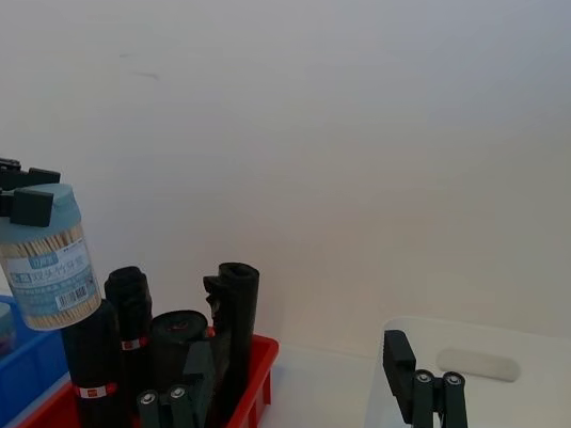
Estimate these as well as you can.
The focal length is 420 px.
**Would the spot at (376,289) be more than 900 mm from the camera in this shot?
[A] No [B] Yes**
A

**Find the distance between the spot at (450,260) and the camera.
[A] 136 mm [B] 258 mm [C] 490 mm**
C

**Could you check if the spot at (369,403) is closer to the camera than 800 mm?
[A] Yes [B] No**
A

